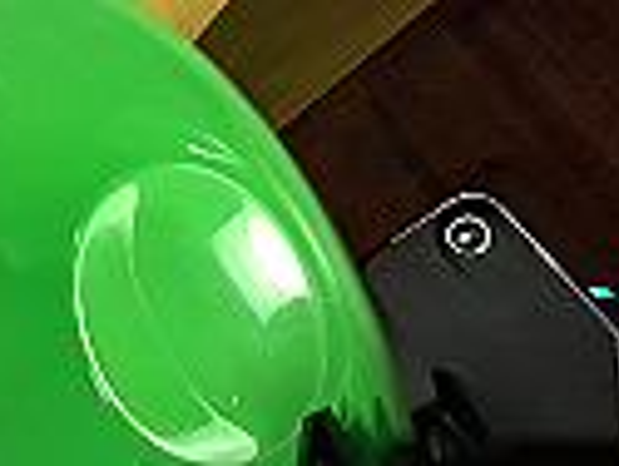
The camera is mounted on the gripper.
farther item, the point at [562, 255] vs the point at [165, 171]: The point at [562, 255].
camera depth of the point at [453, 111]: 861 mm.
the green bowl @ [42, 285] camera depth: 180 mm.
sensor-to-point at [289, 136] distance: 1030 mm.
range to the point at [591, 413]: 564 mm.
